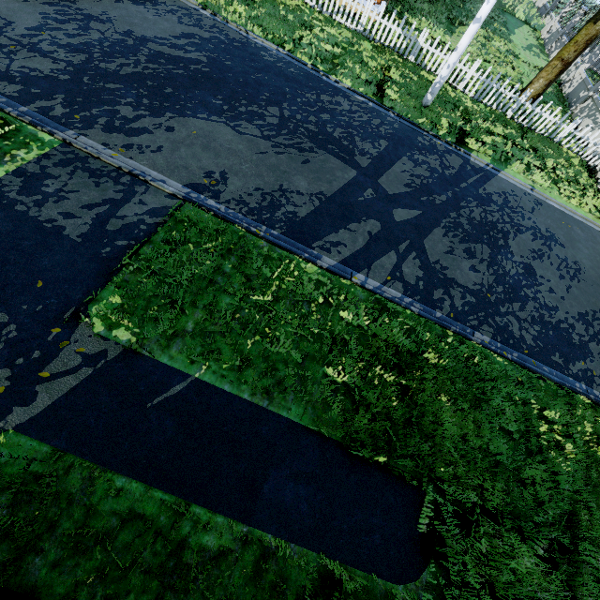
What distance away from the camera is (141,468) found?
3355mm

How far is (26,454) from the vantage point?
313 cm

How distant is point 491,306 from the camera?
6.63 metres

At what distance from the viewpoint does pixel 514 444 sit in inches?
202

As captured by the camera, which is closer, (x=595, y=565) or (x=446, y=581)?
(x=446, y=581)

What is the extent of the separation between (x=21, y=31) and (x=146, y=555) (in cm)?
973

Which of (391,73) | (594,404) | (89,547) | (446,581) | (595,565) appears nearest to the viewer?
(89,547)

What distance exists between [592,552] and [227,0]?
51.5 feet

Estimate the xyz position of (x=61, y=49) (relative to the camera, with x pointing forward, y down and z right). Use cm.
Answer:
(634, -530, -504)

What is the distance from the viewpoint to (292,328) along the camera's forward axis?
4.81m

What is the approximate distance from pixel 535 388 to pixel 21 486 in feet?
25.6

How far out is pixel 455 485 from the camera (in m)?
4.37

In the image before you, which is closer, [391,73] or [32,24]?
[32,24]

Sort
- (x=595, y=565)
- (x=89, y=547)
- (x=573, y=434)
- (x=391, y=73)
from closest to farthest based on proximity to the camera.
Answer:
(x=89, y=547) → (x=595, y=565) → (x=573, y=434) → (x=391, y=73)

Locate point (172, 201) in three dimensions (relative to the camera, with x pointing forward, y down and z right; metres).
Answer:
(5.36, -1.77, -2.29)

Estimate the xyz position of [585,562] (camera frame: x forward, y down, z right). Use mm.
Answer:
(4375, 3821, 4163)

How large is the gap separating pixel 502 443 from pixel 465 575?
202cm

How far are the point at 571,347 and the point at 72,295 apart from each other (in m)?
9.65

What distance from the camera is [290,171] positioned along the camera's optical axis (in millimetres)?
6719

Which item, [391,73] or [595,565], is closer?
[595,565]

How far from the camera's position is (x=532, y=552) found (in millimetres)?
4133

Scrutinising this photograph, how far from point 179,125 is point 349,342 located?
5.70 m

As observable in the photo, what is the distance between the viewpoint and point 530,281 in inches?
295
